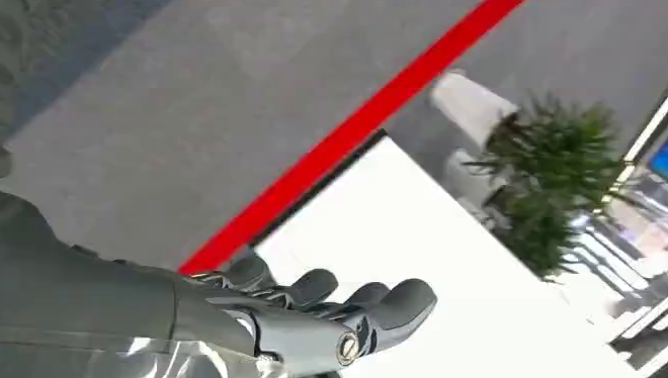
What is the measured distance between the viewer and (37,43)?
1.10m

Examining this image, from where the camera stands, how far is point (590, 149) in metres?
2.08

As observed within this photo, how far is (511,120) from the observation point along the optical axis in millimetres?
2281

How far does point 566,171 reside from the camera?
210.6cm

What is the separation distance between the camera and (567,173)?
2106 millimetres

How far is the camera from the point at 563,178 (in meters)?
2.11

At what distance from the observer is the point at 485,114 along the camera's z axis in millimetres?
2307
